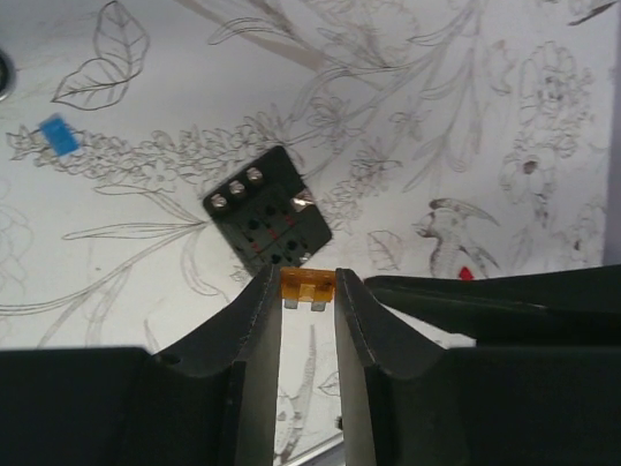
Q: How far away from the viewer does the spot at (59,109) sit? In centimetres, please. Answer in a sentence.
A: The spot at (59,109) sits about 24.6 centimeters away.
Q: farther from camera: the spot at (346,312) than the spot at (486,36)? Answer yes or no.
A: no
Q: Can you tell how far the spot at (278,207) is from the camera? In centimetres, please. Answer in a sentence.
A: It's roughly 30.6 centimeters from the lens.
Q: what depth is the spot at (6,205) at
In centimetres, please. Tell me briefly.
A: About 24.2 centimeters.
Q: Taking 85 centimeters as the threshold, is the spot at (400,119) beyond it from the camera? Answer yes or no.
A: no
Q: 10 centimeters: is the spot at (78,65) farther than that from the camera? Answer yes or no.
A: yes
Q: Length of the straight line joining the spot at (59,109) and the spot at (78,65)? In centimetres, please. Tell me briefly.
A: Just about 2.7 centimeters.
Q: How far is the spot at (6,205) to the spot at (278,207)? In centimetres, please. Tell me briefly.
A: Best guess: 15.6 centimeters.
